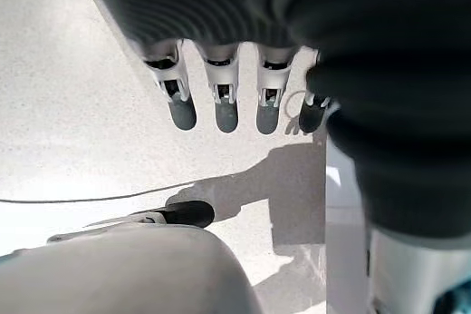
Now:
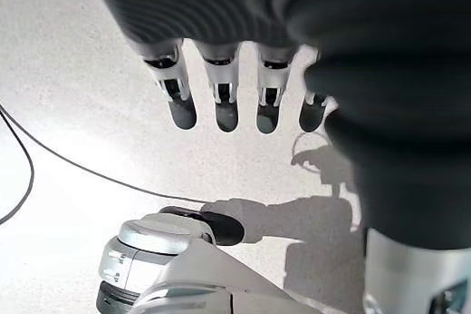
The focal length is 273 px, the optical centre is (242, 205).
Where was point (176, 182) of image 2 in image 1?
[127, 189]
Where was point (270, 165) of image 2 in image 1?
[212, 136]
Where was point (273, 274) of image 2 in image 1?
[258, 236]
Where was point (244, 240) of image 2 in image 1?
[216, 219]
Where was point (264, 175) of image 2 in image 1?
[211, 148]
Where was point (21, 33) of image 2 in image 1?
out of view
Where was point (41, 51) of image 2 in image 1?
out of view
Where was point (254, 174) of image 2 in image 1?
[201, 151]
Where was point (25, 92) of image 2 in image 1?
out of view
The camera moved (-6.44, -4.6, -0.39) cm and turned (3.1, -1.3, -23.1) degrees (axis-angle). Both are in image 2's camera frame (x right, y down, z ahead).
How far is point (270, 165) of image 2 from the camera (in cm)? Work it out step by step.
Match in image 1: (212, 136)
Lens distortion: small
With the camera's turn undone = (212, 136) rotated by (-3.1, 1.3, 23.1) degrees = (245, 146)
Shift in x = 245 - 270 = -25 px
Pixels from centre = 245 - 242 = 3 px
Depth = (focal length · move right - pixels from centre · move ahead) / shift = (273 · (-6.44) - 3 · (-0.39)) / (-25) = (-1758.12 - (-1.17)) / (-25) = -1756.95 / (-25) = 70.3 cm
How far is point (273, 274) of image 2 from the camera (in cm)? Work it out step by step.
Match in image 1: (258, 236)
Lens distortion: small
With the camera's turn undone = (258, 236) rotated by (-3.1, 1.3, 23.1) degrees = (248, 256)
Shift in x = 248 - 273 = -25 px
Pixels from centre = 248 - 242 = 6 px
Depth = (focal length · move right - pixels from centre · move ahead) / shift = (273 · (-6.44) - 6 · (-0.39)) / (-25) = (-1758.12 - (-2.34)) / (-25) = -1755.78 / (-25) = 70.2 cm
